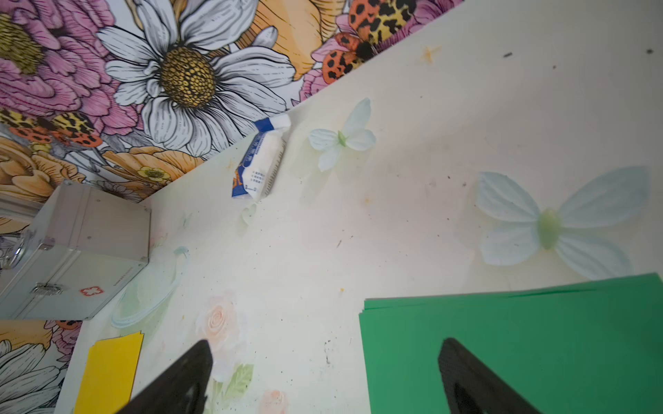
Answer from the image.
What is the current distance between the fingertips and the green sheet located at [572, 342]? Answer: 18.6 cm
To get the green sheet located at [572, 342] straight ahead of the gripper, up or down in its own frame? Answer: down
